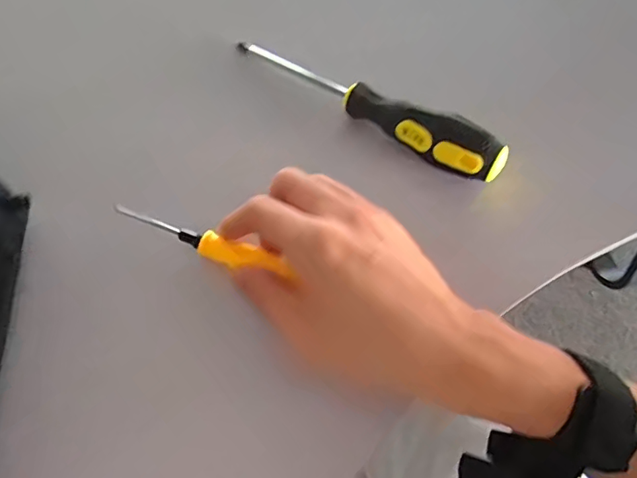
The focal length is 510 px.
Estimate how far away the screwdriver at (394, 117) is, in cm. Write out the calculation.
Edge pixels: (242, 42), (501, 172)
Real size parallel to the image plane ≈ 19.1 cm
Size in the image = sqrt((501 - 242)^2 + (172 - 42)^2) = 290 px
Distance from the camera = focal length * real size / size in the image = 510 * 19.1 / 290 = 33.6 cm
